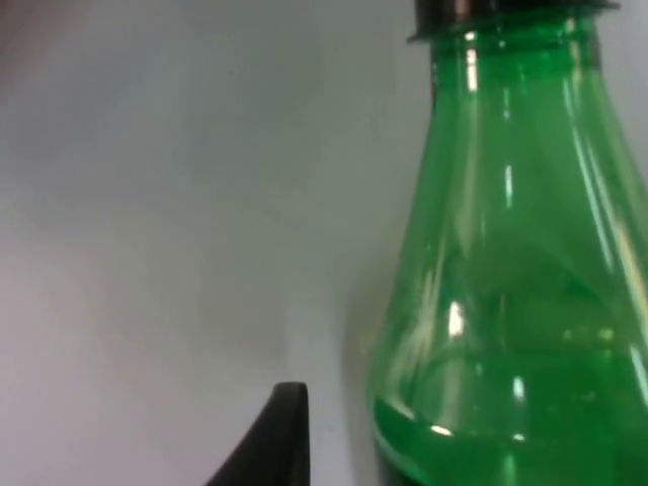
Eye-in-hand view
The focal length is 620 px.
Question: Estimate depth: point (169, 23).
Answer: 125mm

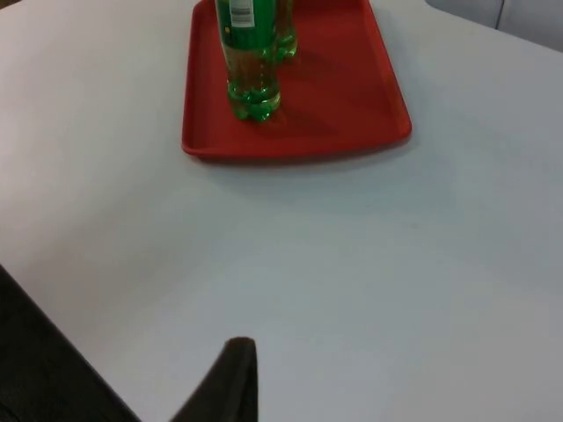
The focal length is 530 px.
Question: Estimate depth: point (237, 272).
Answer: 486mm

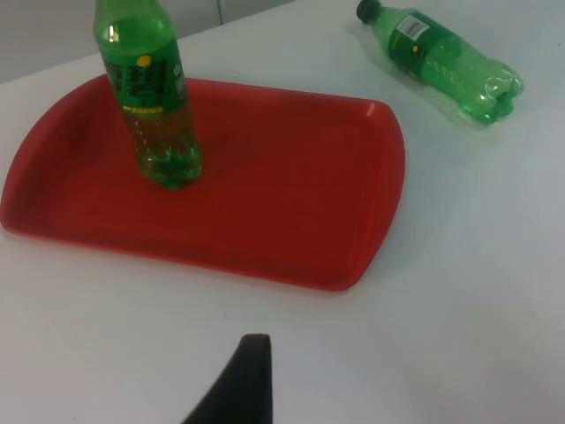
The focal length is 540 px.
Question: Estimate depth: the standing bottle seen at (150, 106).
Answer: 466mm

